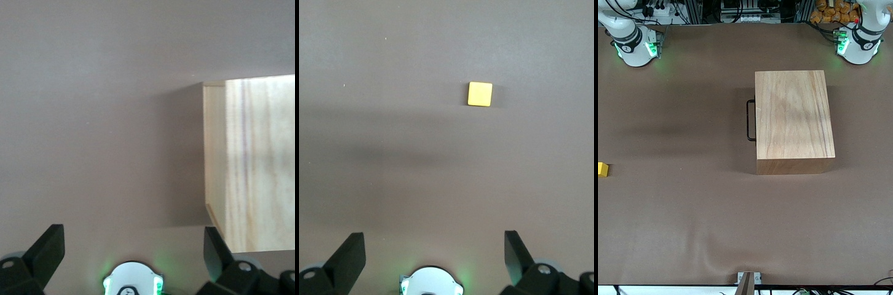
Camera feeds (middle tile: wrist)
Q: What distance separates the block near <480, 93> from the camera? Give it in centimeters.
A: 53.2 cm
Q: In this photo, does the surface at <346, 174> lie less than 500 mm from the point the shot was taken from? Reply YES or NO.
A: NO
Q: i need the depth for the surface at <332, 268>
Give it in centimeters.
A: 11.4 cm
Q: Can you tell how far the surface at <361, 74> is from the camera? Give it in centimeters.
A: 58.0 cm
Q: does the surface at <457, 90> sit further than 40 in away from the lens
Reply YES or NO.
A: NO
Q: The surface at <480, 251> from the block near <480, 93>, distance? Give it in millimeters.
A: 448 mm
